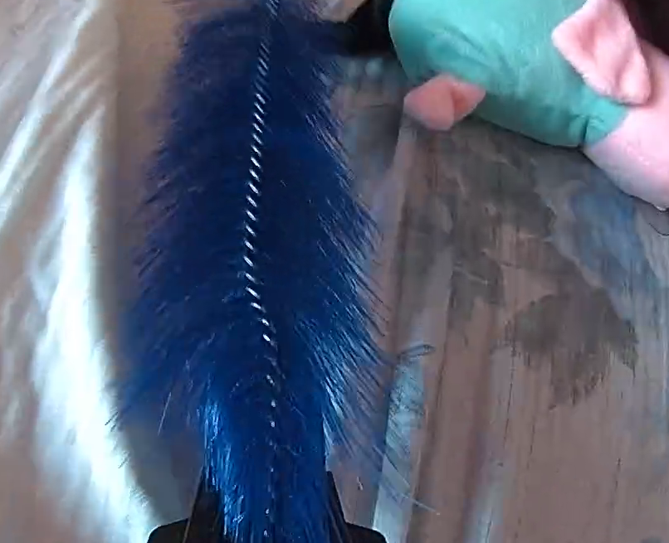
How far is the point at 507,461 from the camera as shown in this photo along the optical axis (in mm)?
158

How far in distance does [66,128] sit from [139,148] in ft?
0.108

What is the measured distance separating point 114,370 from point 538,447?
143mm

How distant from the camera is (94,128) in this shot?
0.591ft

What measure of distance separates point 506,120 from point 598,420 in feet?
0.426

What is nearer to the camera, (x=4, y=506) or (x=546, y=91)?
(x=4, y=506)

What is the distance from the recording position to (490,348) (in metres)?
0.176

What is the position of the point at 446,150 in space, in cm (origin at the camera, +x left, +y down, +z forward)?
(-5.0, -5.4, 21.6)

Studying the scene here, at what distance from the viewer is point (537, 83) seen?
0.185 metres

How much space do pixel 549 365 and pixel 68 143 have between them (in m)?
0.201

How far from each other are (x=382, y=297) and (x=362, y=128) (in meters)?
0.080

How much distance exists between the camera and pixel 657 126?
18.1cm

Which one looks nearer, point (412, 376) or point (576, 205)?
point (412, 376)

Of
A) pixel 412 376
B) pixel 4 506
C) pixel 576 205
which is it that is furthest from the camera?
pixel 576 205

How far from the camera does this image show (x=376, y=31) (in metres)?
0.228

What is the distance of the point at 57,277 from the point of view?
0.493 feet

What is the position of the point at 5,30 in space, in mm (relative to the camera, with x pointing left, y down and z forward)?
(166, -139, 209)

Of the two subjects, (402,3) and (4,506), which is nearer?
(4,506)

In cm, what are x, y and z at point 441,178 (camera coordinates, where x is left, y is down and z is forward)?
(-4.5, -3.9, 20.8)

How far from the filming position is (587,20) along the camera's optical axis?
0.169 metres

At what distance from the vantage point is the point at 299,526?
8.9 cm

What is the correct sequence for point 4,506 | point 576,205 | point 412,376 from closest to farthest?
point 4,506 < point 412,376 < point 576,205

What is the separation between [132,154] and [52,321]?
0.072 metres
